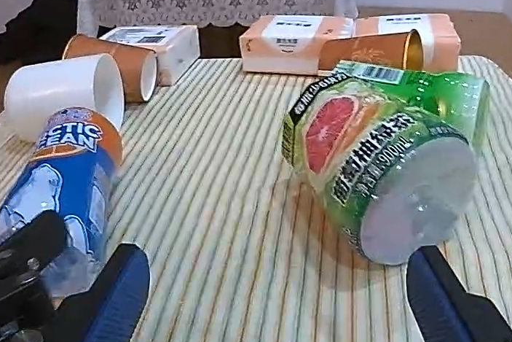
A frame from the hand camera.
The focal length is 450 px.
compared to the orange cup, is the green grapefruit-label bottle farther from or closer to the camera?
Answer:
closer
Is the 0.03m finger gap too small to fit the green grapefruit-label bottle? Answer yes or no.
Answer:
yes
is the green grapefruit-label bottle down or up from the orange cup in the frame
Answer:
down
The green grapefruit-label bottle: which way does the orange cup have to move to get there, right or left?
Answer:
right
